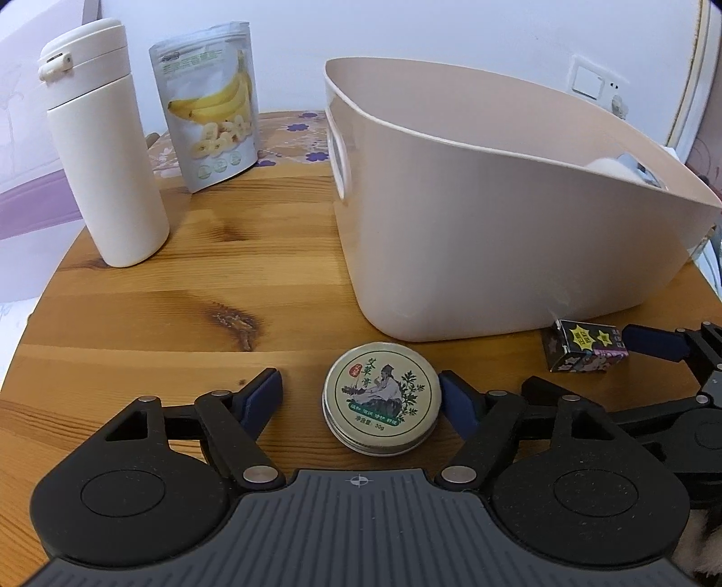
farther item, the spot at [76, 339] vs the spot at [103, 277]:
spot at [103, 277]
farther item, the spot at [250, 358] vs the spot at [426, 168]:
spot at [250, 358]
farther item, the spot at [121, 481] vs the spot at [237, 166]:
spot at [237, 166]
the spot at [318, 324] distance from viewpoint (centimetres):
19.0
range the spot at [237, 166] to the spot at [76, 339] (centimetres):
21.5
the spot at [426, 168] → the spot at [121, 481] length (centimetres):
11.4
